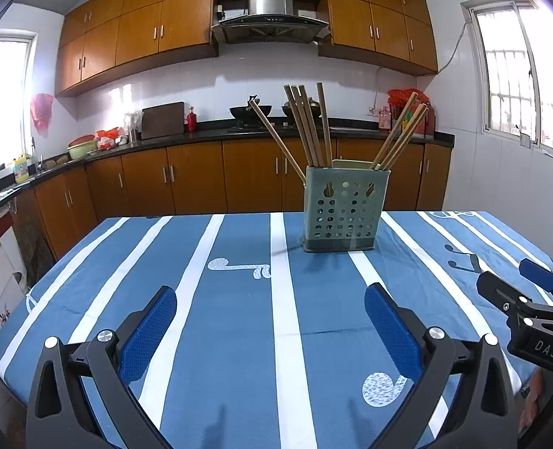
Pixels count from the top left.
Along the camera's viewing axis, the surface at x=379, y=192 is 33.1 cm out.
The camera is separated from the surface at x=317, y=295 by 28.2 cm.
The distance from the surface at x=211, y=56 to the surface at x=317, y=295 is 203.7 cm.
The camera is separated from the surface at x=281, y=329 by 23.4 cm.
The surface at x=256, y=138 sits 135.7 cm from the camera.
